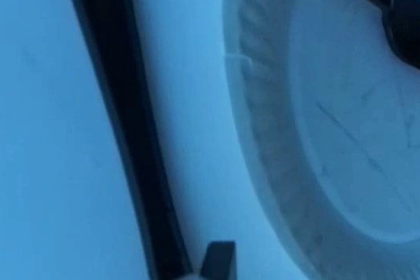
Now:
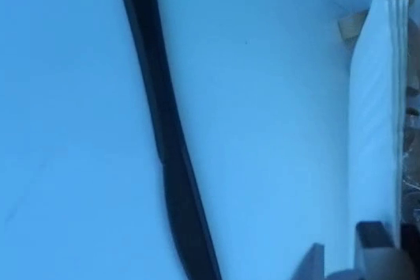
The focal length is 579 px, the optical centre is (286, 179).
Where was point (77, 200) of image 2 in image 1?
[211, 181]
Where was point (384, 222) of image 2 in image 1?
moved
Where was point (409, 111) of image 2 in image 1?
out of view
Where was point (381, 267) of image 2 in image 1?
on the gripper
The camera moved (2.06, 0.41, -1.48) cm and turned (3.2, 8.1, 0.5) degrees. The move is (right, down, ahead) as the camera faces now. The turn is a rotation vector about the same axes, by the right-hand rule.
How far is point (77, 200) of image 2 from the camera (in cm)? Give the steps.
In image 1: (211, 181)
Lens distortion: small
Corrected for the turn = (211, 181) rotated by (-3.2, -8.1, -0.5) degrees = (126, 215)
Parallax in x = 126 - 77 = 49 px
Pixels from centre = 126 - 286 = -160 px
Depth = (focal length · move right - pixels from centre · move ahead) / parallax = (579 · 2.06 - (-160) · (-1.48)) / 49 = (1192.74 - 236.8) / 49 = 955.94 / 49 = 19.5 cm
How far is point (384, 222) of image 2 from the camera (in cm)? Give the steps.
In image 1: it moved, so can't triangulate
Depth by eye ≈ 16.2 cm
